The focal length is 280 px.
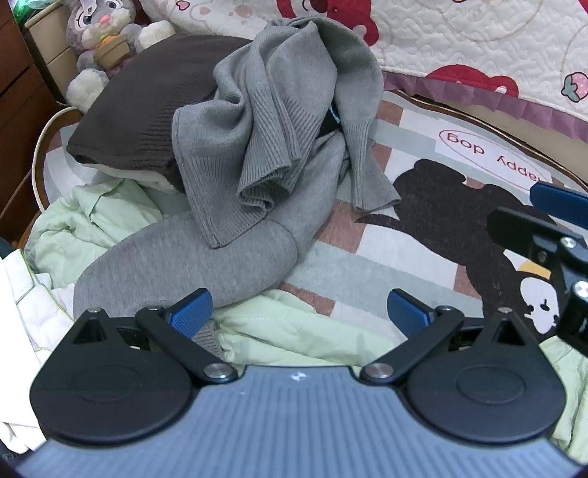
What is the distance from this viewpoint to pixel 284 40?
30.4 cm

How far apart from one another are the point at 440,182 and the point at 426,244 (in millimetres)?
117

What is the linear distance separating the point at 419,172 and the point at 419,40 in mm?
283

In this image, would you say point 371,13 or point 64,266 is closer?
point 64,266

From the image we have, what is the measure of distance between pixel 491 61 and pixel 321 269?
0.518 meters

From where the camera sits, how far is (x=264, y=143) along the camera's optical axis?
0.298m

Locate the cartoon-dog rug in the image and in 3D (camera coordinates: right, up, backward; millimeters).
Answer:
(423, 228), at (166, 0, -336)

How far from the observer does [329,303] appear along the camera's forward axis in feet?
0.964

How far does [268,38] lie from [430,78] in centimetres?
35.2

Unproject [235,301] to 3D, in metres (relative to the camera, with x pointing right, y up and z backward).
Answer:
(-0.067, -0.077, -0.279)

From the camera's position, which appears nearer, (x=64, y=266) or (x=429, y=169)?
(x=64, y=266)

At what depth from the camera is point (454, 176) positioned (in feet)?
1.257

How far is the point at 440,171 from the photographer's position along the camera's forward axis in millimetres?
387

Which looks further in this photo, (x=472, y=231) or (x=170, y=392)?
(x=472, y=231)

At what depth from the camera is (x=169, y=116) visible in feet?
0.962

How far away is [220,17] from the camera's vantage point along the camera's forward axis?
0.345 m

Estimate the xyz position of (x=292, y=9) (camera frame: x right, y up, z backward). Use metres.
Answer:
(-0.009, 0.363, -0.346)

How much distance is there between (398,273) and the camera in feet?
1.002
